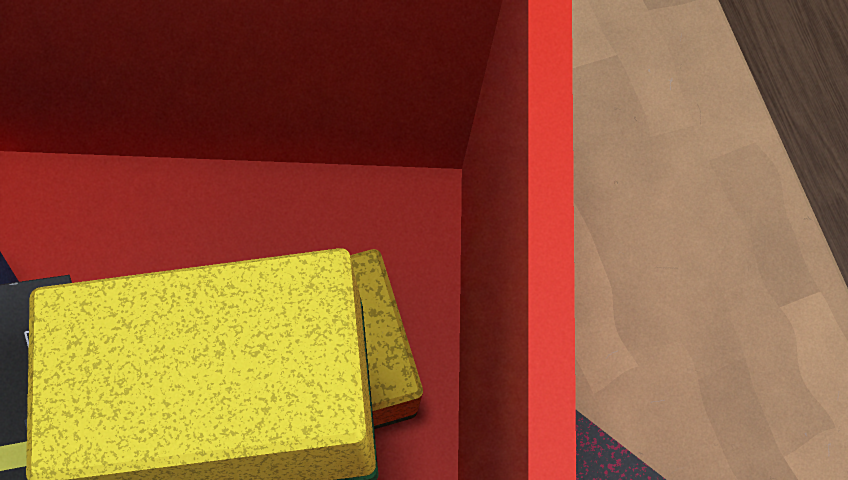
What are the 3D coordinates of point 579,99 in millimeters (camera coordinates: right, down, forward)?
(63, -57, 665)

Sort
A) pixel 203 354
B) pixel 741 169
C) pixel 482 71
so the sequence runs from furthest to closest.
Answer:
pixel 741 169 → pixel 482 71 → pixel 203 354

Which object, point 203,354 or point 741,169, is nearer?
point 203,354

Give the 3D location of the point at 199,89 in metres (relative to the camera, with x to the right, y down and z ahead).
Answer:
(-0.079, -0.053, 0.578)

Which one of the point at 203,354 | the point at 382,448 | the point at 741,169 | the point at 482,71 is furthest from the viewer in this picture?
the point at 741,169

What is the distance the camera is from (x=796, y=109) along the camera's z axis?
1658mm

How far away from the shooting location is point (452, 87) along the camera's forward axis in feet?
1.878

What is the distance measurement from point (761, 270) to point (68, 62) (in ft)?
0.910

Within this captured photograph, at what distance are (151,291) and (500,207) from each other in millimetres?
107

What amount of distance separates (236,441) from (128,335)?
0.044 m

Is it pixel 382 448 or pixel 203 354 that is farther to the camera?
pixel 382 448

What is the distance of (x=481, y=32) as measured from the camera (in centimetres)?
52.9

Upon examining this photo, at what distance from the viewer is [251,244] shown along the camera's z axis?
63.6 centimetres

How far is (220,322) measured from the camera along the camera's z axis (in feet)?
1.456

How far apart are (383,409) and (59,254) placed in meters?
0.143

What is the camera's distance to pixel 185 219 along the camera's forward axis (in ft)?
2.090

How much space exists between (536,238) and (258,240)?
0.240m

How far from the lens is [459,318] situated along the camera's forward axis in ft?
2.072

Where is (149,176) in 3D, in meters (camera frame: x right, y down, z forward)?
(-0.106, -0.025, 0.641)

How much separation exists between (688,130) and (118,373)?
0.304 m

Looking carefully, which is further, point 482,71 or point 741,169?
point 741,169

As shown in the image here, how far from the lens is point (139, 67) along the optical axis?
561 mm

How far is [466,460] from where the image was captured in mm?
577
